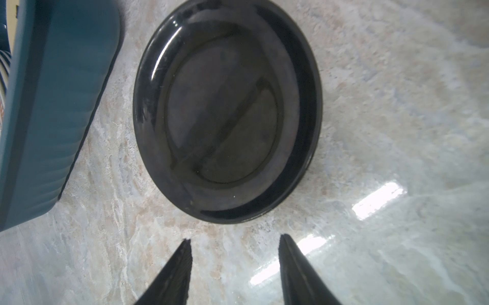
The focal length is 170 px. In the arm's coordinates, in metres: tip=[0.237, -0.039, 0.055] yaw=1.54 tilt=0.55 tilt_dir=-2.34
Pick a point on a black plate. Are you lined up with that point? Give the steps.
Black plate: pixel (228, 104)
Where the gripper would land: (252, 222)
Error right in the picture ≈ -0.024 m
Error up in the picture ≈ 0.081 m
Picture right, in the arm's axes = (cos(yaw), sin(yaw)) = (cos(1.54), sin(1.54)) = (0.031, 1.000)
Picture up, in the arm's axes = (-sin(yaw), cos(yaw)) = (-1.000, 0.031)
Move = error right * picture right + error up * picture up = -0.024 * (0.031, 1.000) + 0.081 * (-1.000, 0.031) = (-0.082, -0.021) m
Goal = tip + move = (0.237, -0.039) + (-0.082, -0.021) = (0.155, -0.060) m
Distance to move = sqrt((-0.082)^2 + (-0.021)^2) = 0.085 m
Lined up (within 0.02 m)? 0.085 >= 0.02, so no
